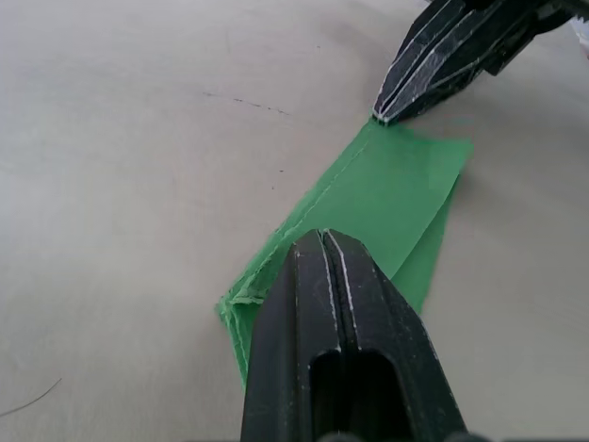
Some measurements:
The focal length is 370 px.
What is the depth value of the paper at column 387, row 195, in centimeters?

Approx. 12.2 centimeters.

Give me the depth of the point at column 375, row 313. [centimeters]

Approx. 6.3 centimeters.

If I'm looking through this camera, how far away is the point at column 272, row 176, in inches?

Approx. 4.8 inches.

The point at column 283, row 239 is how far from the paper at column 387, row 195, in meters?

Approx. 0.040 meters.

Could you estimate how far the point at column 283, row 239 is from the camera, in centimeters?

Approx. 10.6 centimeters.

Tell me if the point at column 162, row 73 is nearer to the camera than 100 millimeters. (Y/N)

N.

